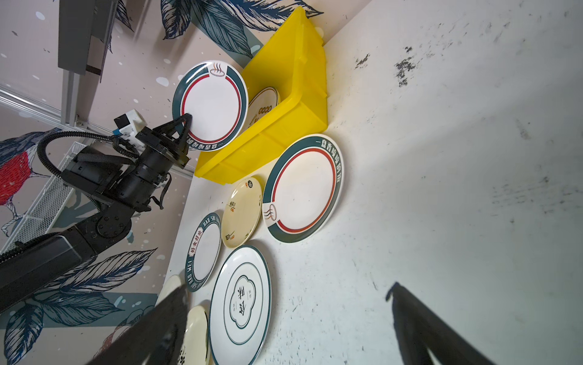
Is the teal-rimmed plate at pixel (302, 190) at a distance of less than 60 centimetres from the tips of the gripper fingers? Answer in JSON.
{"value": true}
